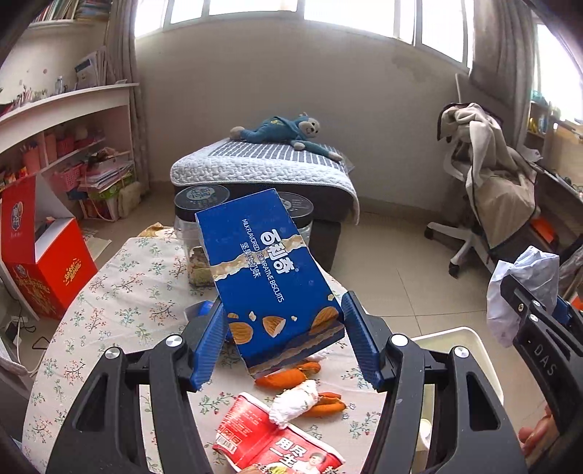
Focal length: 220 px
Of the spot at x=458, y=292 and the spot at x=161, y=223, the one in front from the camera's view is the spot at x=458, y=292.
Seen from the camera, the spot at x=225, y=388 lies at a depth of 251 millimeters.
The distance from the camera to the spot at x=164, y=195 exceeds that to the spot at x=208, y=109 by 268 millimeters.
